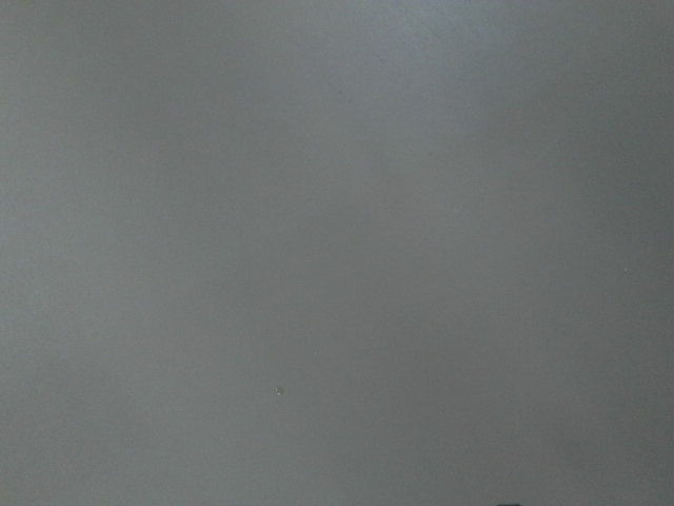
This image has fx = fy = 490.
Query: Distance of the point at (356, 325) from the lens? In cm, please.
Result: The point at (356, 325) sits about 33.9 cm away.
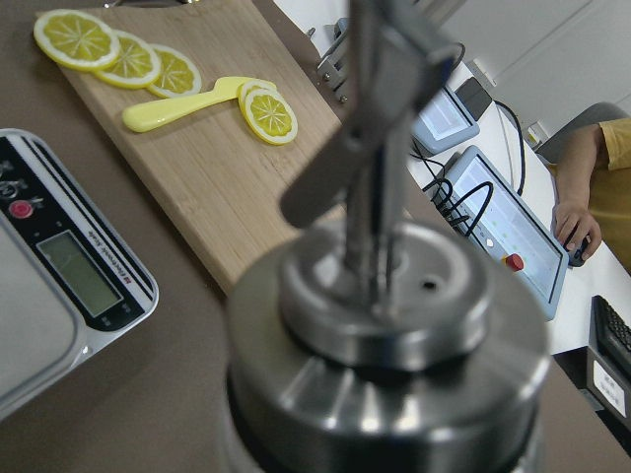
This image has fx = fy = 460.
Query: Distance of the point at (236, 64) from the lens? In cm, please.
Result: The point at (236, 64) sits about 44.1 cm away.
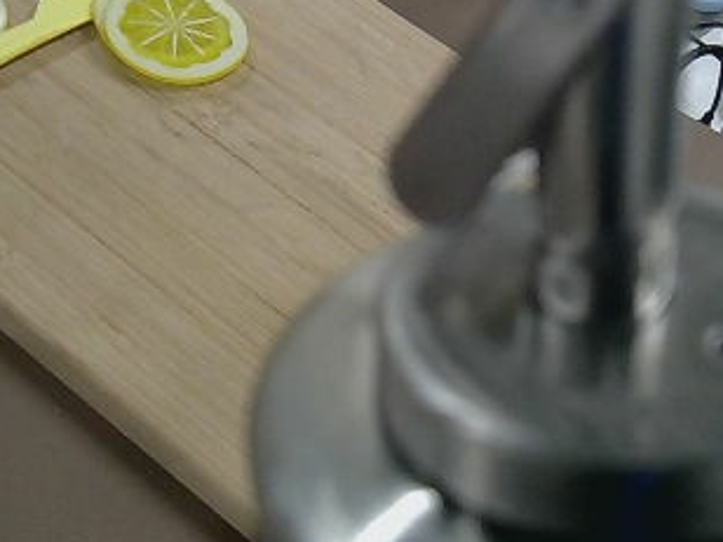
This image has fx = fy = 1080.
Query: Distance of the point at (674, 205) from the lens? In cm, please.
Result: The point at (674, 205) sits about 13.1 cm away.
